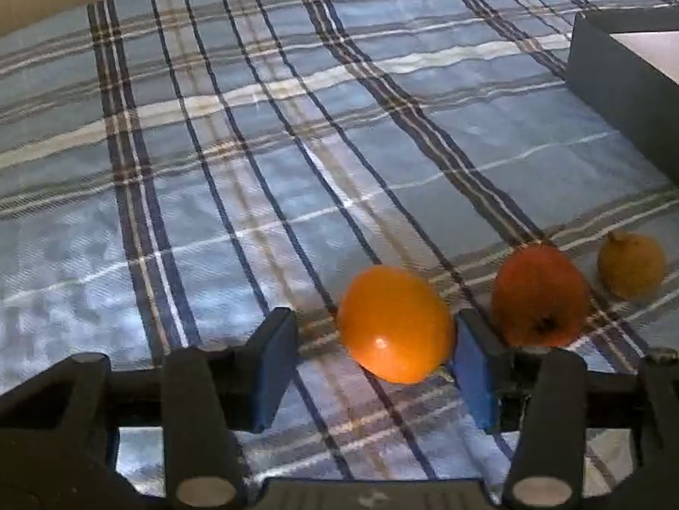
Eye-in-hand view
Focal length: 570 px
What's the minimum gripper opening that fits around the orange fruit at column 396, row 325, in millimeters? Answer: Approx. 27 millimeters
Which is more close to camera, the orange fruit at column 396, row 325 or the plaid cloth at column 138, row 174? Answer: The orange fruit
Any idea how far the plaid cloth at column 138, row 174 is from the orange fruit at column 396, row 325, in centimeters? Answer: Approx. 14.0 centimeters
